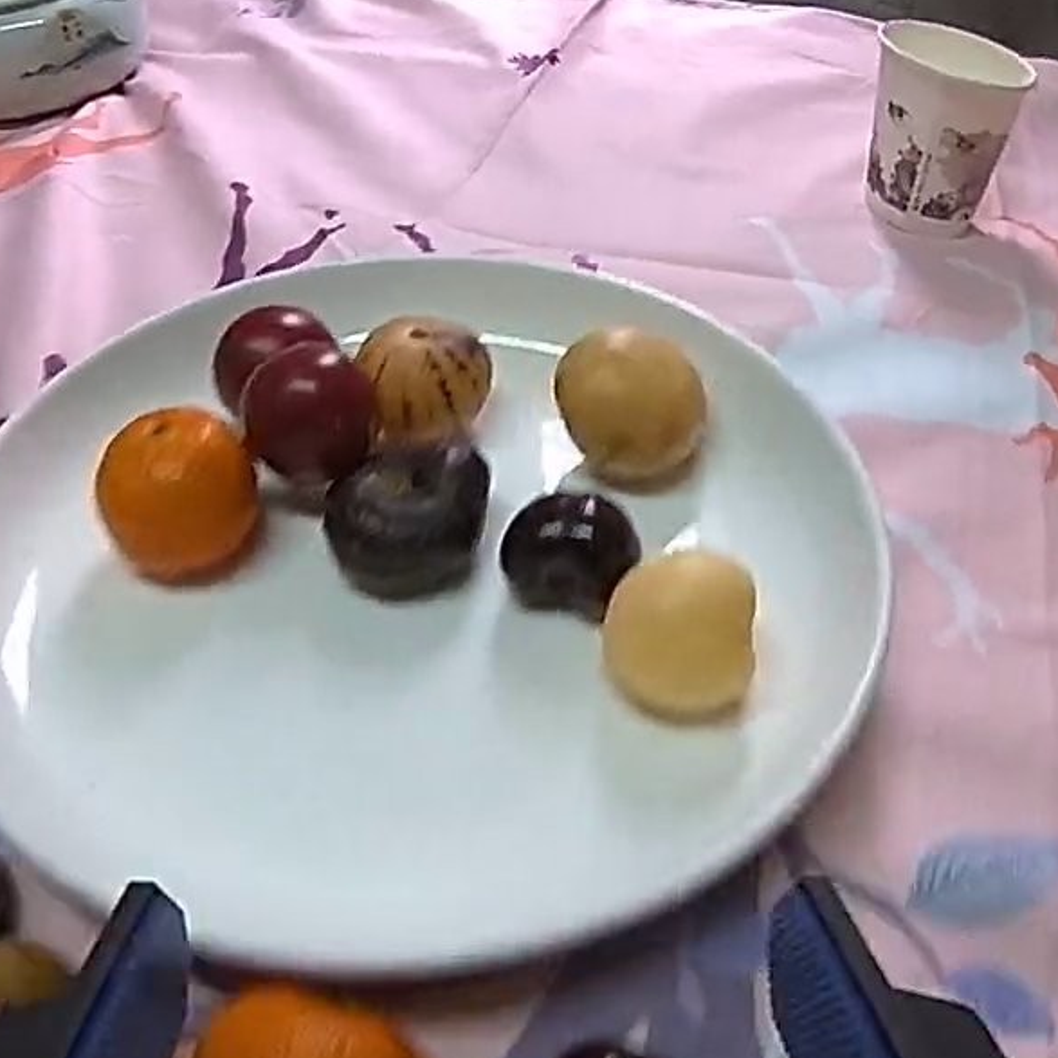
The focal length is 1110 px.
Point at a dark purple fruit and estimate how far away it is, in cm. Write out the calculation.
Location: (574, 543)
Edges: (530, 607), (603, 497)
Span in the image = sqrt((603 - 530)**2 + (607 - 497)**2) = 132 px
Real span ~ 3.4 cm
Distance = focal length * real span / span in the image = 1110 * 3.4 / 132 = 28.6 cm
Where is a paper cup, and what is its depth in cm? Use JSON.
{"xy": [945, 119], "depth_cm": 40.2}
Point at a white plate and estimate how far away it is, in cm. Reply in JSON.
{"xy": [364, 788], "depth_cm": 26.1}
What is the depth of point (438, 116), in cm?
53.6
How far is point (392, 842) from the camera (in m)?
0.250
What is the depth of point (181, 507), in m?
0.287
